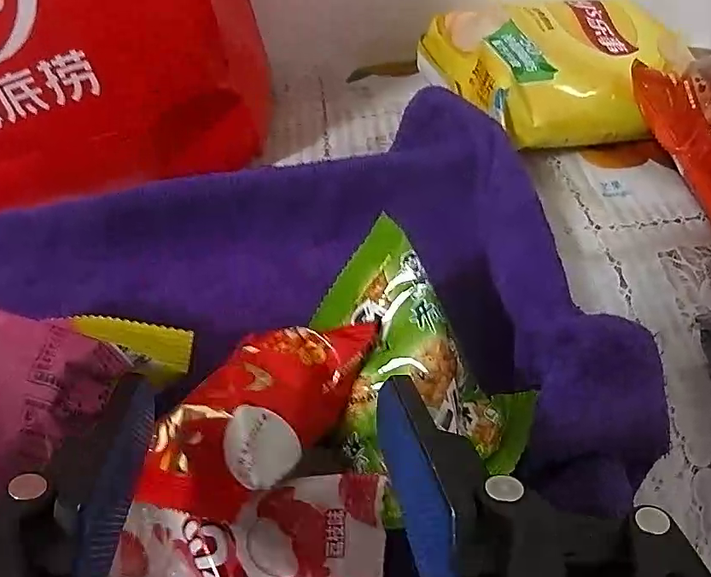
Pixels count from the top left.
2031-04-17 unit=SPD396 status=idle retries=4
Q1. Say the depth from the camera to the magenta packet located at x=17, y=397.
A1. The magenta packet located at x=17, y=397 appears at a camera distance of 0.13 metres.

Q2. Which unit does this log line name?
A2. The log line names unit SPD396.

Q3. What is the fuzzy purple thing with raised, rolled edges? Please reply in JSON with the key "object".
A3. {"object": "purple fabric bin or cloth-lined tray"}

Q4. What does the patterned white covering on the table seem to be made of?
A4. Plastic or vinyl, perhaps fabric

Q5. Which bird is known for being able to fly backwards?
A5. The hummingbird

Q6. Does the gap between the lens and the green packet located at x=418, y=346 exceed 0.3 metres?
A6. no

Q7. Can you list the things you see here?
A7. There are several colourful snack packets, a purple cloth-like holder, a big red bag with white Chinese characters, a patterned tablecloth and two black and blue gripper fingers.

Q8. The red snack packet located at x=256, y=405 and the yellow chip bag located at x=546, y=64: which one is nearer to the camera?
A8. For the red snack packet located at x=256, y=405 versus the yellow chip bag located at x=546, y=64, closer to the camera is the red snack packet.

